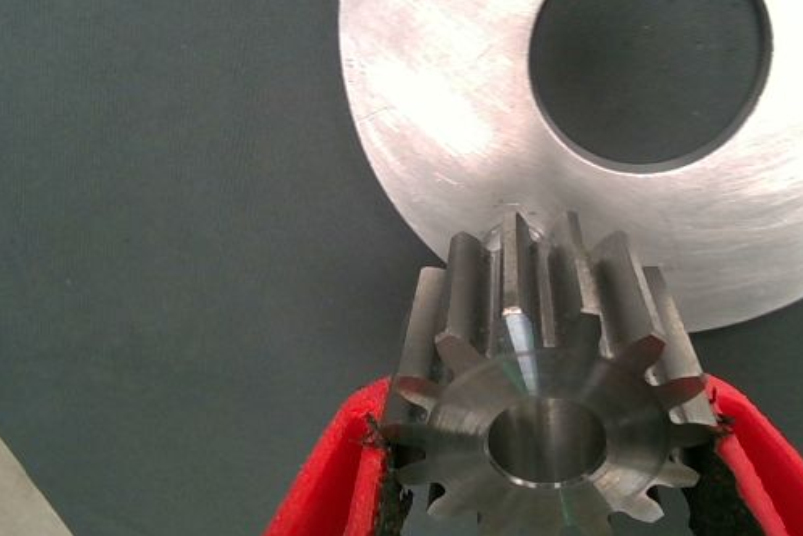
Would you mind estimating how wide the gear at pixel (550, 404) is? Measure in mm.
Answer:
41 millimeters
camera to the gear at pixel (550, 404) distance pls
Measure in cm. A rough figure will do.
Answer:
8 centimeters
